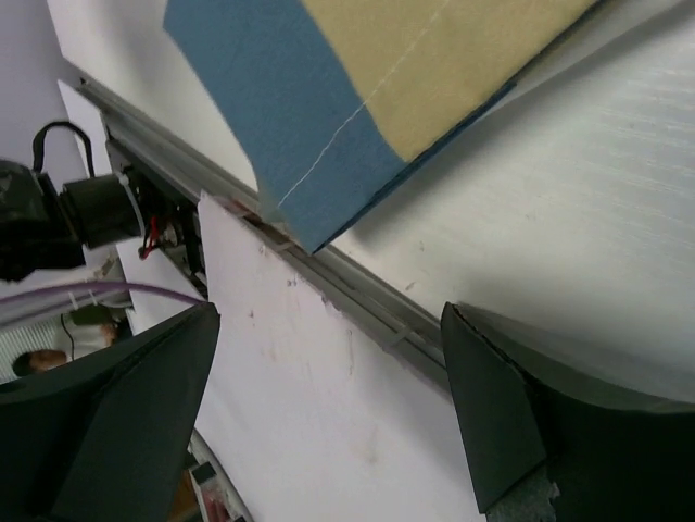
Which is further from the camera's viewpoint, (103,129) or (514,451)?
(103,129)

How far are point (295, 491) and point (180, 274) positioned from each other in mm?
230

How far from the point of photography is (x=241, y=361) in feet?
1.156

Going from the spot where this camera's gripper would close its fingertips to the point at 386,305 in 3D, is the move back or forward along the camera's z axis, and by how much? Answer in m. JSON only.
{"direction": "forward", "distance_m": 0.032}

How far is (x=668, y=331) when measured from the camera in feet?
0.321

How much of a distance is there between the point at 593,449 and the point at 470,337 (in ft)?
0.192

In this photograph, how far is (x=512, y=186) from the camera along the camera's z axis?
0.382ft

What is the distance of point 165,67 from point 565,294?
0.932 ft

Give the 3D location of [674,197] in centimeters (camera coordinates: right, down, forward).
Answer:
(6.9, -1.5, 8.8)

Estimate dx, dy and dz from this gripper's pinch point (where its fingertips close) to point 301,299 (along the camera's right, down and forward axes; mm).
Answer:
(-19, 1, 79)

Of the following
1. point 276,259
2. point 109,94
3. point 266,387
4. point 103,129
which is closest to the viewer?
point 276,259

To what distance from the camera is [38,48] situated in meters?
0.535

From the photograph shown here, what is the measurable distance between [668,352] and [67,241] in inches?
15.21

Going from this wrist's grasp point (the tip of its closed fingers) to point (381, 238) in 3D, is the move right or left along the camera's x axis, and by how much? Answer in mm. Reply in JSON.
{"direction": "right", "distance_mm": 20}

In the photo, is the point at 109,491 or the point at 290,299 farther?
the point at 290,299

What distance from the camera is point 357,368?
20.8 cm

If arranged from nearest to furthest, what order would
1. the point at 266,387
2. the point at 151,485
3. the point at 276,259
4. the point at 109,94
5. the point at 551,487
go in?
the point at 551,487 < the point at 151,485 < the point at 276,259 < the point at 266,387 < the point at 109,94

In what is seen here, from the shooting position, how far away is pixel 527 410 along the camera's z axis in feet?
0.273

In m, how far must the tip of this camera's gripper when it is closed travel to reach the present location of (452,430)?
0.069

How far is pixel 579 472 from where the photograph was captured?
0.065 m

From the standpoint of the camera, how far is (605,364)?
0.370 feet

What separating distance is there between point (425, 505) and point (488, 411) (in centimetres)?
12.2

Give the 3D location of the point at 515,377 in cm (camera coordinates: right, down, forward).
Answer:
(3.5, 2.3, 8.8)

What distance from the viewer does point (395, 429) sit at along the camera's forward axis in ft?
0.651

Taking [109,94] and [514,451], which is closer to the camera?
[514,451]

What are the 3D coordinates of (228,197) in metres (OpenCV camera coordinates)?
(-0.078, -0.046, 0.277)

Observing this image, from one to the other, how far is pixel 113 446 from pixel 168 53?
0.264m
